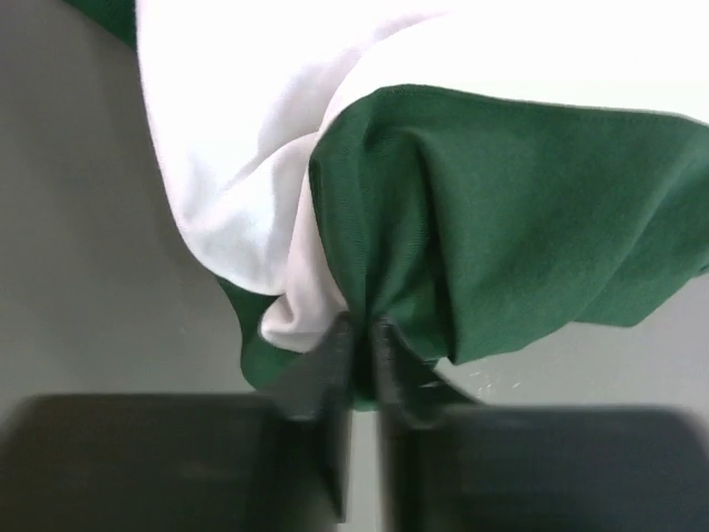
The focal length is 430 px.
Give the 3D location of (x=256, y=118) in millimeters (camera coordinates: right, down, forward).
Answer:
(-36, -51, 148)

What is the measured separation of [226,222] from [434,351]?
88mm

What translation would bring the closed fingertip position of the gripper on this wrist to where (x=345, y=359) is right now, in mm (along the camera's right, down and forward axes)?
(-4, 2, -49)

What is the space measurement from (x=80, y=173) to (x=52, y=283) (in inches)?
1.79

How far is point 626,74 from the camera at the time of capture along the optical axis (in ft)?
0.543

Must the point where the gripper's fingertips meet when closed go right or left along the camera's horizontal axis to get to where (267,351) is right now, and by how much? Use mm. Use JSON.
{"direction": "left", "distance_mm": 37}

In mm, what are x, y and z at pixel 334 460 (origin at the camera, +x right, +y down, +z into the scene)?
(-4, 30, 66)

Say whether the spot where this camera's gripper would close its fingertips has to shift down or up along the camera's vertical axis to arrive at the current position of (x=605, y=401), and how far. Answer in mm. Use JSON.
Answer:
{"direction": "down", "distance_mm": 67}

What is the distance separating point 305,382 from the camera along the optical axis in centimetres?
8.5

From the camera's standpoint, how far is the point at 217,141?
0.146m

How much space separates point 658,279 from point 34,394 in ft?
0.876

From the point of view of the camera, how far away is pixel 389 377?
8.8 centimetres

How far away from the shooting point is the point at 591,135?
0.163 metres

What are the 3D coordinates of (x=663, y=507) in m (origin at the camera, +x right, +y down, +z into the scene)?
(0.021, 0.016, 0.029)

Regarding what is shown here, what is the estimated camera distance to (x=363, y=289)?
0.466 ft

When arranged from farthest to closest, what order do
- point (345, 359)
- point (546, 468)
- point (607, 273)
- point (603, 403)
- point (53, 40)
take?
1. point (603, 403)
2. point (607, 273)
3. point (53, 40)
4. point (345, 359)
5. point (546, 468)

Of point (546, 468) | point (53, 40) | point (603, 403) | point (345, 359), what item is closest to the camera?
point (546, 468)

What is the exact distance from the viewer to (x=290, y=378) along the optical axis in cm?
8.8

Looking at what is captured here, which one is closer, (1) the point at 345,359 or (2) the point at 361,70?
(1) the point at 345,359

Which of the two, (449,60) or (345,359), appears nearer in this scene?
(345,359)

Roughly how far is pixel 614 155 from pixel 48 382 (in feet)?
0.807

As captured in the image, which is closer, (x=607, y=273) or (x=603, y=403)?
(x=607, y=273)

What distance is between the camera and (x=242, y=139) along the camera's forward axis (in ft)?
0.486

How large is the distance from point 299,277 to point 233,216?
0.031 metres

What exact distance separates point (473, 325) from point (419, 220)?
0.144ft

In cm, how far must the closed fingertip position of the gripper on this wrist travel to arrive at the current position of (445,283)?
3.3

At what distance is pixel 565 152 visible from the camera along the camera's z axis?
162mm
